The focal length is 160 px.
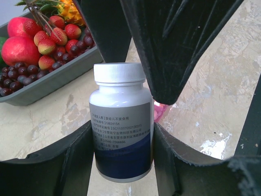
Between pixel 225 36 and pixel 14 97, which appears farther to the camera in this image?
pixel 225 36

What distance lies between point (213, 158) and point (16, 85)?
37.5 centimetres

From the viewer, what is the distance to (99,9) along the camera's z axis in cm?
12.1

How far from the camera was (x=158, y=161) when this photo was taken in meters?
0.112

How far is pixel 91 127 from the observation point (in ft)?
0.403

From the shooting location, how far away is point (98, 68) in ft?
0.347

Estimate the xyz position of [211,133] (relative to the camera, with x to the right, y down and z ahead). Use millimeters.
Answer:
(139, 60, 281)

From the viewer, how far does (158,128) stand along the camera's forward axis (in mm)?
123

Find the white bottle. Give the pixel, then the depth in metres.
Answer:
[121, 122], 0.104 metres

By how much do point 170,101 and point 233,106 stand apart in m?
0.275

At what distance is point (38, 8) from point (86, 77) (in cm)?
20.9

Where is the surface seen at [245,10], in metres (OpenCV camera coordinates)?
(0.297, -0.233, 0.415)

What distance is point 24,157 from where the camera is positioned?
0.302m

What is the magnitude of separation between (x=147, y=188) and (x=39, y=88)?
28.1 centimetres

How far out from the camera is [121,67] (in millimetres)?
101

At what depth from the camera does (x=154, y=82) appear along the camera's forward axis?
7.6 centimetres

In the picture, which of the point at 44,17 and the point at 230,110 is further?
the point at 44,17

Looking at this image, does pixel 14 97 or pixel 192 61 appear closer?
pixel 192 61
